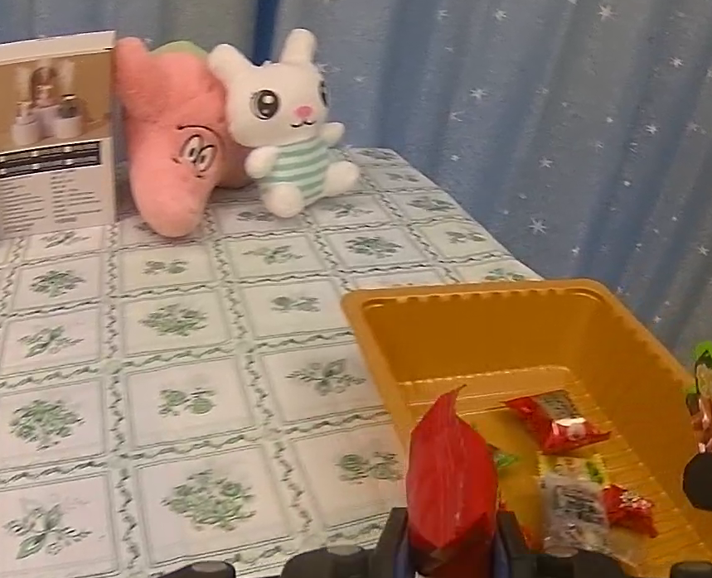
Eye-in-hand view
The depth gap between the surface at (198, 344) and the farther surface at (369, 151) is 394 millimeters.
Between the surface at (629, 259) and the surface at (9, 195), the nearer to the camera turns out to be the surface at (9, 195).
As the crow flies, the surface at (380, 518) to the surface at (198, 344) is 194 millimeters.
The actual distance between the surface at (629, 259) and the surface at (431, 532) is close to 1098 millimeters.
In the comparison between the surface at (431, 532) and the surface at (214, 277), the closer to the camera is the surface at (431, 532).
Measured point to point, the surface at (9, 195) and the surface at (369, 151) are 475 millimeters apart.
From where the picture was taken, the surface at (380, 518) is about 333 millimeters away.
